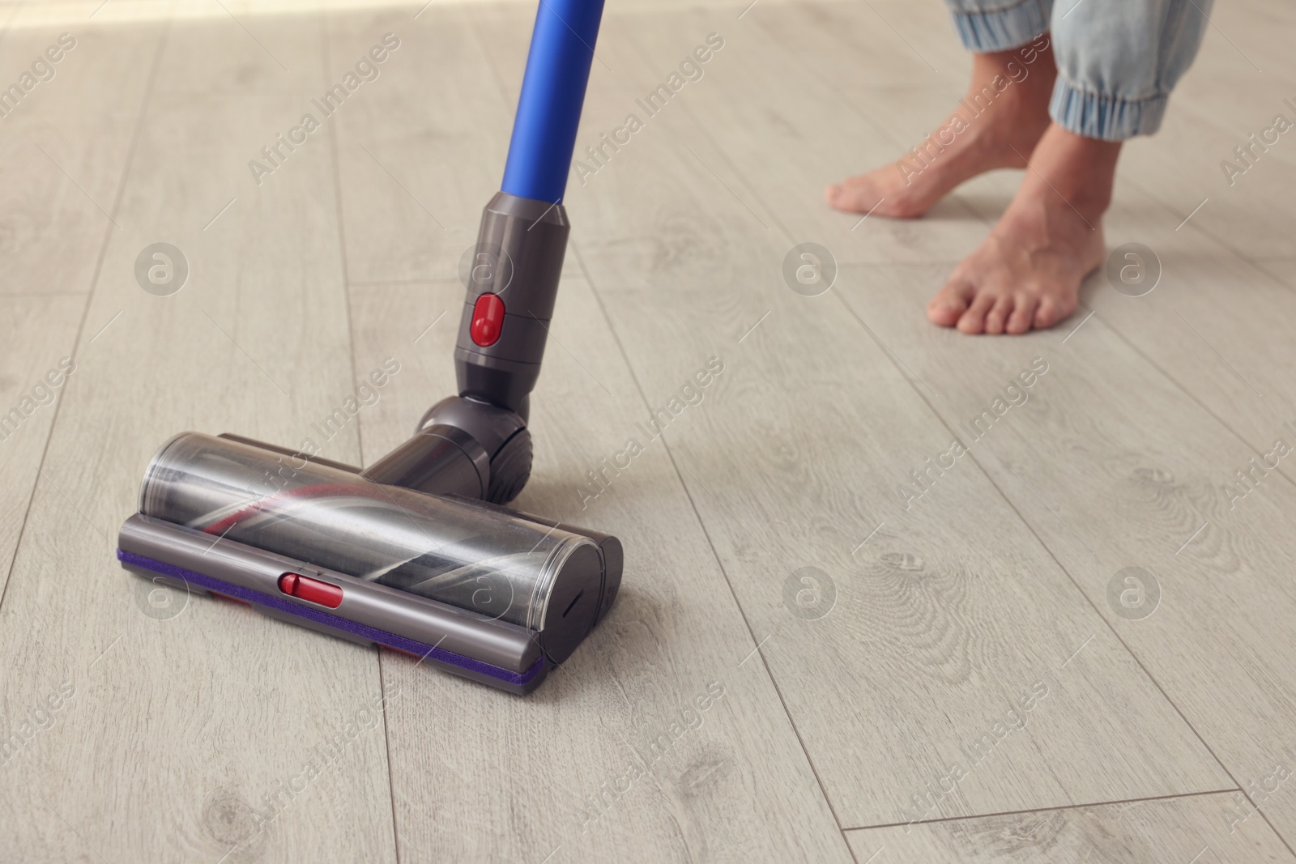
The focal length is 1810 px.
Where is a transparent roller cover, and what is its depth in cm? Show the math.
Position in the image: (377, 534)
Edges: (148, 468), (595, 596)
Size in the image = sqrt((595 - 148)^2 + (596 - 468)^2) = 465 px
Real size: about 23.7 cm
Distance = focal length * real size / size in the image = 1810 * 23.7 / 465 = 92.3 cm
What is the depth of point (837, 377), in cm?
119.3
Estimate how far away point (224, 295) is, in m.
1.258
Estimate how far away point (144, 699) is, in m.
0.903
